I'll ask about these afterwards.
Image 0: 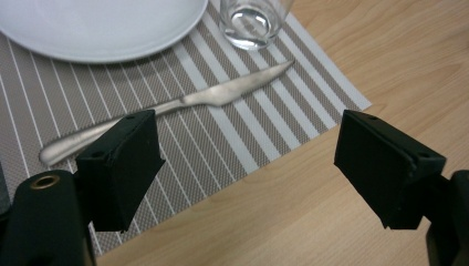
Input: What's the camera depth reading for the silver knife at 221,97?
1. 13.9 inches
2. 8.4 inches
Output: 2. 8.4 inches
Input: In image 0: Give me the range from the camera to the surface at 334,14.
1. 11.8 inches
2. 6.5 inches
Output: 1. 11.8 inches
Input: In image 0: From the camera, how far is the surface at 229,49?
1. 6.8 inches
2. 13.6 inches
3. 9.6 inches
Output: 3. 9.6 inches
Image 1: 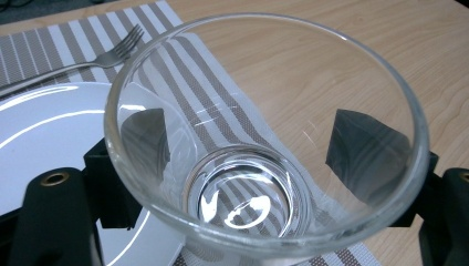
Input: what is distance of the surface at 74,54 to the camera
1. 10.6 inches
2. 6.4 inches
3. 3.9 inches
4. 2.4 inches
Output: 1. 10.6 inches
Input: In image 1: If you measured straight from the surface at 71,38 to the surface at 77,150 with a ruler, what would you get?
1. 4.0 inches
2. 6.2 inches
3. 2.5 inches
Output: 2. 6.2 inches
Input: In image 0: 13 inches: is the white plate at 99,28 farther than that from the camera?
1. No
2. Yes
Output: 1. No
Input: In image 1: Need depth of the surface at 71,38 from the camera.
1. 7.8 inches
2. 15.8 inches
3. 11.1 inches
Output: 3. 11.1 inches
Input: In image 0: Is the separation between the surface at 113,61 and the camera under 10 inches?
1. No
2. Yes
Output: 2. Yes
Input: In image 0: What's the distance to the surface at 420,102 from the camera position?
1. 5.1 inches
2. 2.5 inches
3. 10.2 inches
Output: 3. 10.2 inches
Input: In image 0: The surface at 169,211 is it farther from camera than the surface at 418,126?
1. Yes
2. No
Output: 2. No
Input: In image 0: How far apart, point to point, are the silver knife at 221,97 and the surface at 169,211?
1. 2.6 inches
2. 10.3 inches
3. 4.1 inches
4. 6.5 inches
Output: 3. 4.1 inches
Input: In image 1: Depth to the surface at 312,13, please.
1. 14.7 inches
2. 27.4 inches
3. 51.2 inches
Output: 1. 14.7 inches
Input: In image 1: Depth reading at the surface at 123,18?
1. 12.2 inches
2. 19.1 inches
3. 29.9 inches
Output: 1. 12.2 inches
